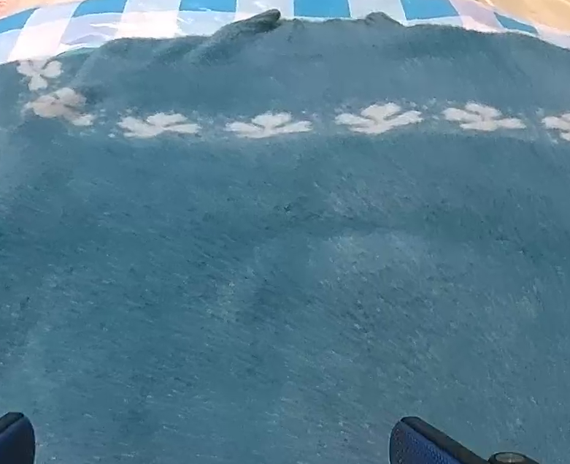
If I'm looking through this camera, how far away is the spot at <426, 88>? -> 380 mm
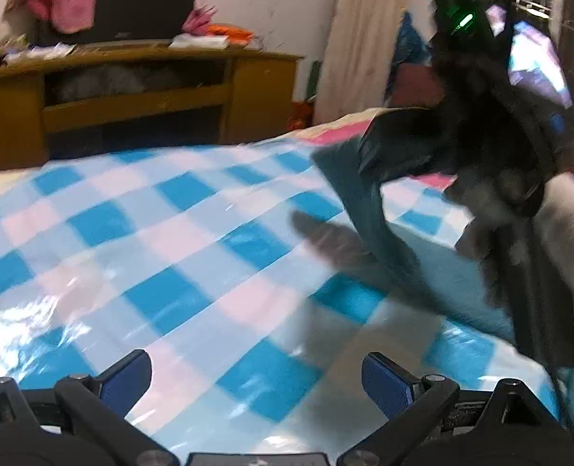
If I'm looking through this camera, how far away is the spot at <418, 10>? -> 1893 mm
